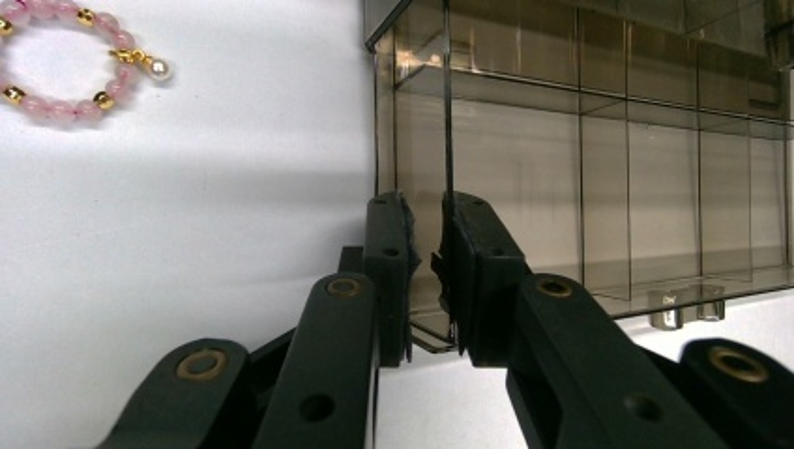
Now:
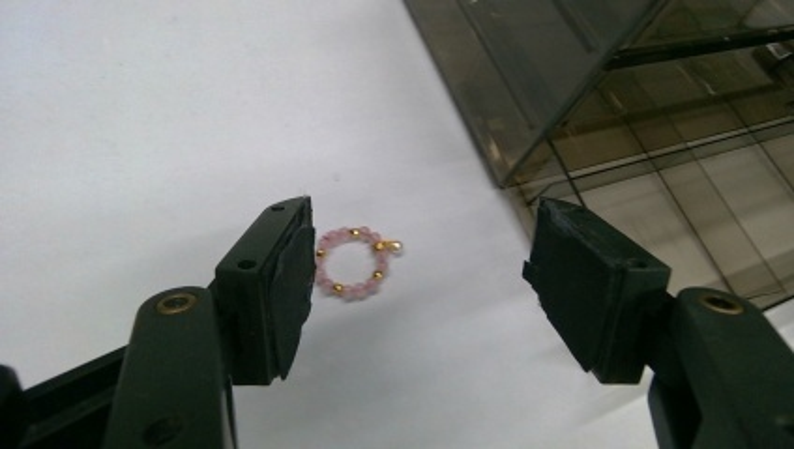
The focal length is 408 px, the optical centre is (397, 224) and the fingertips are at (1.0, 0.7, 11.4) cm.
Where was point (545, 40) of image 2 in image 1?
out of view
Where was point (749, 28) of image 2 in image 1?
out of view
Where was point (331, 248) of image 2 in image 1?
[32, 26]
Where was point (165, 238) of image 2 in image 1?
out of view
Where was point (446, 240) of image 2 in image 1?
[252, 91]
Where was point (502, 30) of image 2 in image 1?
out of view
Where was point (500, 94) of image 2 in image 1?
out of view
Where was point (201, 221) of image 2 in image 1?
out of view
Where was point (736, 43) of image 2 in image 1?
out of view
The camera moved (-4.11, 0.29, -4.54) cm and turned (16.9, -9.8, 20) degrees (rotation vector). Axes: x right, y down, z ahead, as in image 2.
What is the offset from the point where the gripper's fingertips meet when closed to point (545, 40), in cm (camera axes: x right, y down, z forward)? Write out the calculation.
Match in image 1: out of view, so can't triangulate
Depth by eye ≈ 12.5 cm
Right of the camera = (x - centre x) × depth / focal length = (545 - 397) × 12.5 / 408 = 4.5 cm
Down from the camera = (y - centre y) × depth / focal length = (40 - 224) × 12.5 / 408 = -5.6 cm
From the fingertips = (right, down, depth) - fingertips = (4.5, -5.6, 12.5) - (1.0, 0.7, 11.4) = (3.5, -6.3, 1.1) cm
Between the fingers? no
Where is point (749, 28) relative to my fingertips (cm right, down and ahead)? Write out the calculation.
Match in image 1: out of view, so can't triangulate
Depth by eye ≈ 11.9 cm
Right of the camera ≈ 10.4 cm
Down from the camera ≈ -5.8 cm
From the fingertips = (right, down, depth) - fingertips = (10.4, -5.8, 11.9) - (1.0, 0.7, 11.4) = (9.4, -6.5, 0.5) cm
Between the fingers? no
